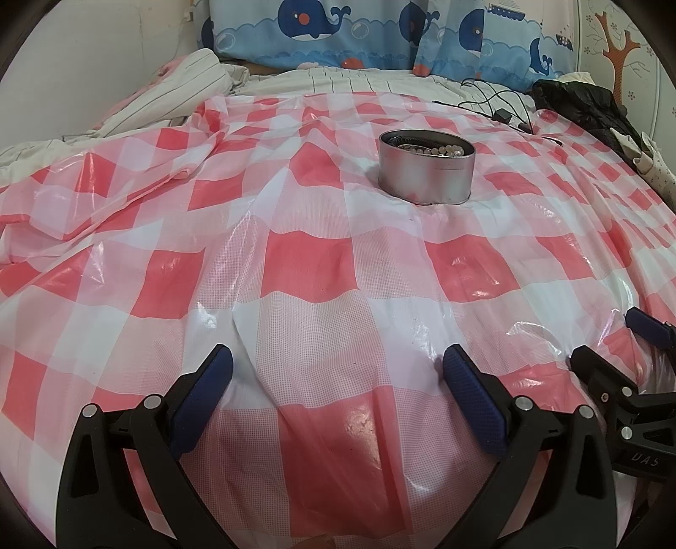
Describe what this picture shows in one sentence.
A robot gripper's dark fingers reach over a wrinkled, shiny checked sheet with an open metal container on it, with a patterned curtain and some bedding behind.
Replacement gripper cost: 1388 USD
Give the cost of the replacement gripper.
1388 USD
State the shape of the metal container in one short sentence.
It is a short, round cylinder.
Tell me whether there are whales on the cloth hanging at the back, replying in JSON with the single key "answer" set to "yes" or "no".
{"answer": "yes"}
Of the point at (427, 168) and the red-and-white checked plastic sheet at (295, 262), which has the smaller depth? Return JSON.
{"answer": "red-and-white checked plastic sheet"}
